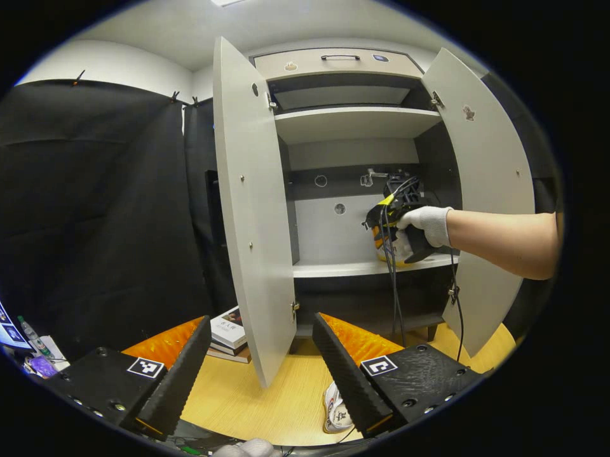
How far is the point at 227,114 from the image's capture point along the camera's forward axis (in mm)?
205

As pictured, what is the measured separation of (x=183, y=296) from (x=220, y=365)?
21.30 inches

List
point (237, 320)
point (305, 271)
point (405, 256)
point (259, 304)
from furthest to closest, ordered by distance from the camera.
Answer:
point (237, 320) → point (305, 271) → point (405, 256) → point (259, 304)

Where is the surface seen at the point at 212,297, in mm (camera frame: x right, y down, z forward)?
(-513, 453, 1008)

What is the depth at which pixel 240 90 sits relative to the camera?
0.242 m

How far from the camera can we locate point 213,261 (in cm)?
96.9

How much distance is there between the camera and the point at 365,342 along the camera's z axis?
3.89 inches

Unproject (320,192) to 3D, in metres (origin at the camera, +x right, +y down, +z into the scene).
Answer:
(0.058, -0.143, 0.708)

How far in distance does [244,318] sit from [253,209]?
167mm

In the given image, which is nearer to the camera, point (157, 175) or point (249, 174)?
point (249, 174)

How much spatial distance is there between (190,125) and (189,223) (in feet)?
2.096

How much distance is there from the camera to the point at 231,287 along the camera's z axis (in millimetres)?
999

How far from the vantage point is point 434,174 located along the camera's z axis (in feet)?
1.793

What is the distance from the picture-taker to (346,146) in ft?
2.220

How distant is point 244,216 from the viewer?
23.9 centimetres

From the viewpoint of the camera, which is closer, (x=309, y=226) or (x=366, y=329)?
(x=366, y=329)

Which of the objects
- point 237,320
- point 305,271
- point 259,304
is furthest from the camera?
point 237,320

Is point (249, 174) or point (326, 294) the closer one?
point (249, 174)

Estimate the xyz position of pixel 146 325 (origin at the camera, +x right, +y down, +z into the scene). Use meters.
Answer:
(-0.698, 0.517, 0.614)

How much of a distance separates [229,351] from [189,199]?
83.2 cm

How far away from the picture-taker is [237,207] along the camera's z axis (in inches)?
8.68

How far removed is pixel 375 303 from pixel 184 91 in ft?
5.058

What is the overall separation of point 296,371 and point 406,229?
493 millimetres
